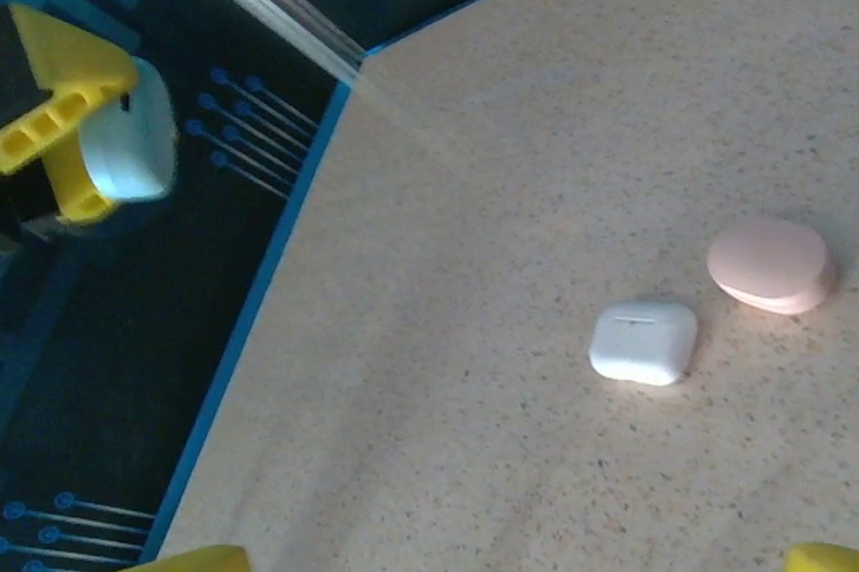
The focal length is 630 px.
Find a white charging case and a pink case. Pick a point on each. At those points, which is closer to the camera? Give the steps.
White charging case: pixel (127, 138), depth ≈ 24.6 cm
Pink case: pixel (771, 265), depth ≈ 29.1 cm
Compare the depths: 24.6 < 29.1
Closer: white charging case
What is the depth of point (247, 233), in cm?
80.2
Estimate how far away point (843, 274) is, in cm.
29.2
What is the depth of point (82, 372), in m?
0.685
